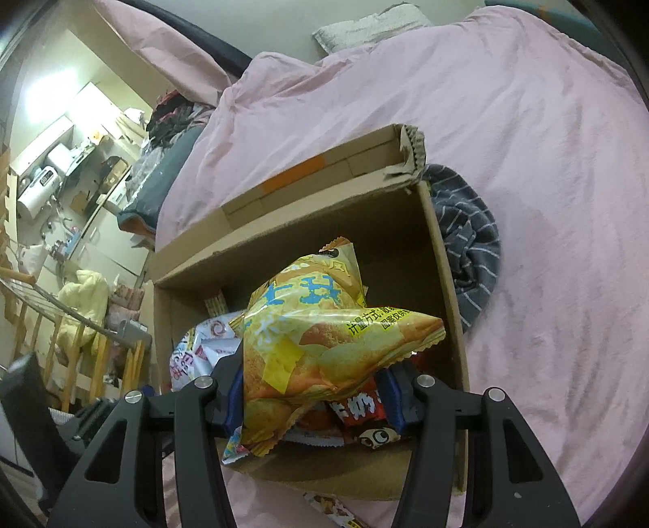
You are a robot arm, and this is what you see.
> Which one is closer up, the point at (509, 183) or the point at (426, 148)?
It looks like the point at (509, 183) is nearer.
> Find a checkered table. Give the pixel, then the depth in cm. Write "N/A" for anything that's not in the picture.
N/A
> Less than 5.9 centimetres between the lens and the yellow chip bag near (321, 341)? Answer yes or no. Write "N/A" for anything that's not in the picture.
No.
